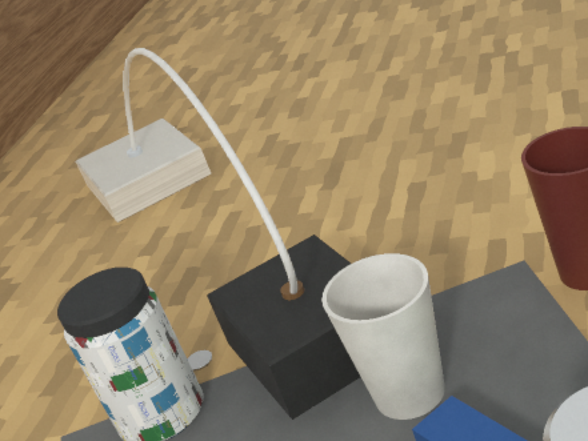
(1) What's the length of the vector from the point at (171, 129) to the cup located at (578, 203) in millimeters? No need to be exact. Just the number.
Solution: 575
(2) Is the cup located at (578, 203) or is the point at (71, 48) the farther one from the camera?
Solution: point at (71, 48)
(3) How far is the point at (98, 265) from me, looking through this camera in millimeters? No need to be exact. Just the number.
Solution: 965
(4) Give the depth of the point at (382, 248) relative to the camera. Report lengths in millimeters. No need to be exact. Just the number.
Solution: 831
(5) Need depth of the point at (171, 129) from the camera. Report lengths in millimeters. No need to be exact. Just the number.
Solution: 1101
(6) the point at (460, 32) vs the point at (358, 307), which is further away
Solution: point at (460, 32)
